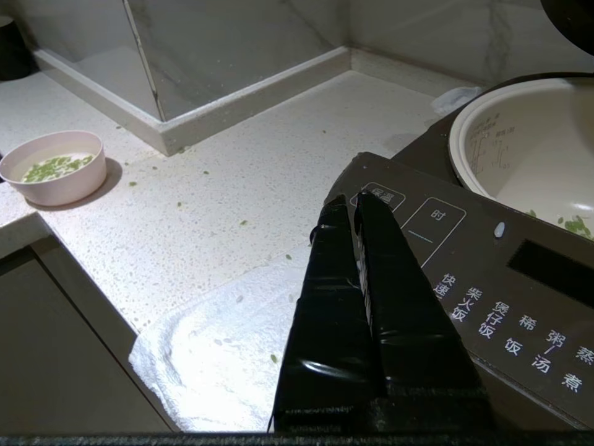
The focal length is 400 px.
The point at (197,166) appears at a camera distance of 56 cm.
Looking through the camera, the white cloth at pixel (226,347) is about 35 cm away.
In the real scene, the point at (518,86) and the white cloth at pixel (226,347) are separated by 32 cm, point to point.
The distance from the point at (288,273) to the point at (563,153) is 28 cm.
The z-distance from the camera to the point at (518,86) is 31 cm.
